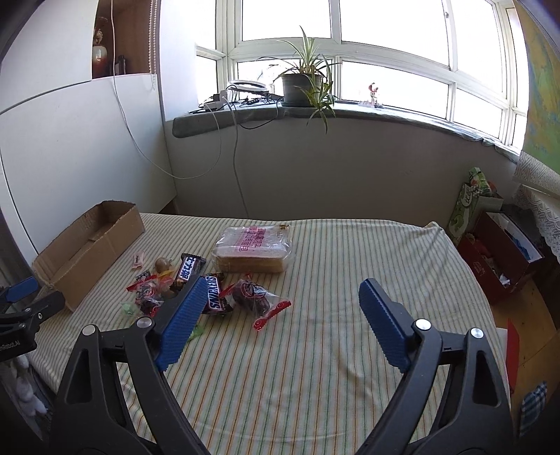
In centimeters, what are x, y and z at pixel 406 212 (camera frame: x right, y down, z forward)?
(48.9, -3.1, 73.9)

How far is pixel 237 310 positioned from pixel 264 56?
56.76 inches

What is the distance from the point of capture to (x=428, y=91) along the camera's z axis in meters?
1.047

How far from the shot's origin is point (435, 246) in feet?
1.030

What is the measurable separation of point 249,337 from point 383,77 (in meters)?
1.550

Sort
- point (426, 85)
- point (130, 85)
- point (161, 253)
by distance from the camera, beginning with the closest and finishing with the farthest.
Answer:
point (161, 253) < point (130, 85) < point (426, 85)

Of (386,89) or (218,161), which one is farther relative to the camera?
(386,89)

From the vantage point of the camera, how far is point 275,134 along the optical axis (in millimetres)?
650

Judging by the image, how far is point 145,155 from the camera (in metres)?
0.616

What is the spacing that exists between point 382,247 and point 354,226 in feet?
0.237

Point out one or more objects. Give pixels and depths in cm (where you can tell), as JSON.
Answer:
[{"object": "striped cloth", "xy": [315, 350], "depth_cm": 20.2}, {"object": "potted plant", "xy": [303, 88]}, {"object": "open cardboard box", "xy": [88, 245]}, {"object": "red box", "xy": [490, 259]}]

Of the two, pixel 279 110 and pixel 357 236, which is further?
pixel 279 110

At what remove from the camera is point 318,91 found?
0.478m

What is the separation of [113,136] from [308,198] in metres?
0.678

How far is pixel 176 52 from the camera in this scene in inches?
24.08

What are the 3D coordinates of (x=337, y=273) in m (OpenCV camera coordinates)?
(0.083, 0.076, 0.299)

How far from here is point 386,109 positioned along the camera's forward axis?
103.6 cm

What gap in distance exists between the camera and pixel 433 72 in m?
0.945
